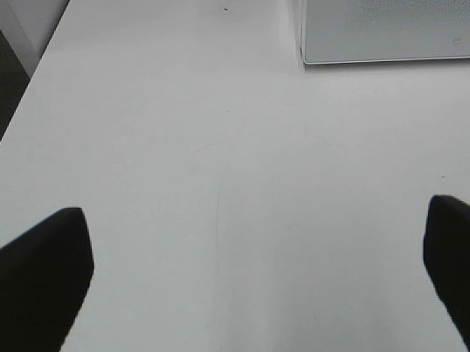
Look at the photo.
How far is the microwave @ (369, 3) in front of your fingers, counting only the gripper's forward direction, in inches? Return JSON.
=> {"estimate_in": 15.3}
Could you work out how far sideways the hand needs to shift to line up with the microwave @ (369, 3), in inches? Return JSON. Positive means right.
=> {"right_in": 5.0}
